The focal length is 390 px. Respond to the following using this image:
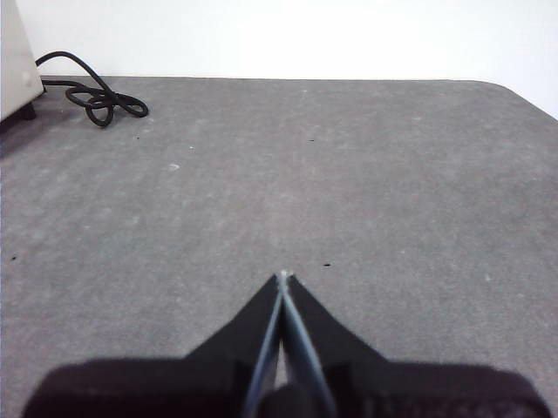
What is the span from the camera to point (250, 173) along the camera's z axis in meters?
0.437

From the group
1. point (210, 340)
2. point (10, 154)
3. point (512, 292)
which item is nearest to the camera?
point (210, 340)

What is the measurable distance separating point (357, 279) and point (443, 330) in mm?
69

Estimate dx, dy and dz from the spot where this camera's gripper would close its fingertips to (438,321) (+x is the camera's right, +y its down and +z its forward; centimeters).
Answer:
(10.5, 5.3, 13.8)

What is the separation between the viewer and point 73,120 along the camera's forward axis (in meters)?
0.550

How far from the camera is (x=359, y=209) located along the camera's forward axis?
383mm

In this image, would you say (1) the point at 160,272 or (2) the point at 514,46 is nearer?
(1) the point at 160,272

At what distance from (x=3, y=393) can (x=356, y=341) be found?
0.762 feet

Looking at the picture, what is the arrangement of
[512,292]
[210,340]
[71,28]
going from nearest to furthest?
[210,340] → [512,292] → [71,28]

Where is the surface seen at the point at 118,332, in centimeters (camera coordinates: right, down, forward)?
(-10.9, 8.1, 25.7)

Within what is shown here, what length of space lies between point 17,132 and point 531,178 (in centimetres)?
63.0

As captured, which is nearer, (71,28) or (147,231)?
(147,231)

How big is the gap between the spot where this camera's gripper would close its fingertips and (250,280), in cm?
17.0

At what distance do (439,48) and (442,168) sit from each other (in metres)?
0.382

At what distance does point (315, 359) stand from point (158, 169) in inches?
15.58

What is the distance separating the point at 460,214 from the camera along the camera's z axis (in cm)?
38.0

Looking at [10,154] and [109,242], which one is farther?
[10,154]

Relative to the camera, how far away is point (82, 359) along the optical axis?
0.240 metres

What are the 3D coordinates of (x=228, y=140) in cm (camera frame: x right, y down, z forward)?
(-7.4, -8.8, 51.0)

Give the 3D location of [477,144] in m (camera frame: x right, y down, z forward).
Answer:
(0.251, -0.084, 0.518)

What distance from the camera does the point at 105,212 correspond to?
367 mm

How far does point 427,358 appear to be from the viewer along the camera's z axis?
0.248 m

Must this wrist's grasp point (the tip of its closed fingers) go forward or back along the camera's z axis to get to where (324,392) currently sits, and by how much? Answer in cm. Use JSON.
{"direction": "back", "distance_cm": 6.2}

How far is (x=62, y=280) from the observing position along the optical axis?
11.56 inches

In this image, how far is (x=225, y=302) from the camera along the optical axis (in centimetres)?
28.1

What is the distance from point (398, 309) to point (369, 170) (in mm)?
208

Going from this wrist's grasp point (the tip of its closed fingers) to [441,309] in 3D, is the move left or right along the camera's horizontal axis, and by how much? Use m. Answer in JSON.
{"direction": "right", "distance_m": 0.111}
